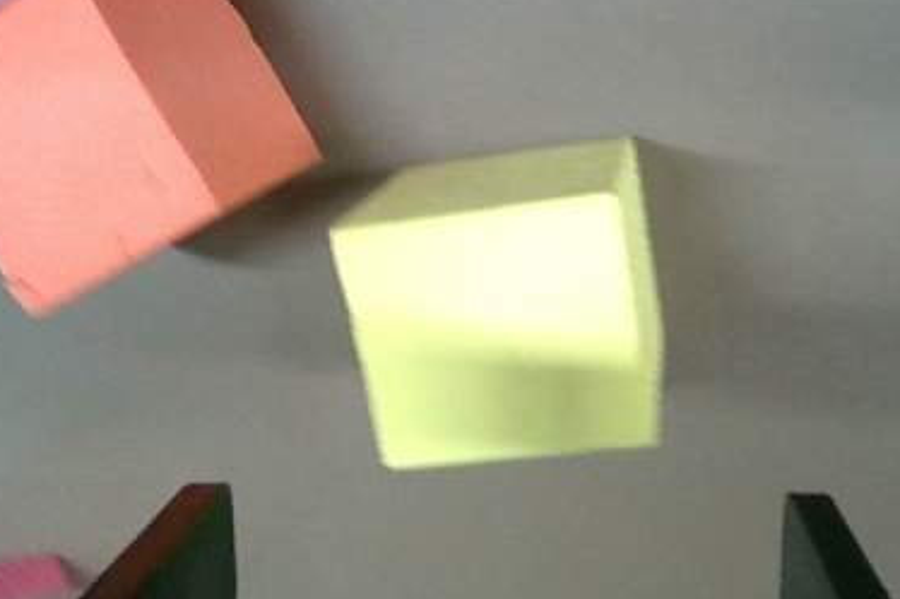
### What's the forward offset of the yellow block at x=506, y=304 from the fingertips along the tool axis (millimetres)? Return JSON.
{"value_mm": 42}

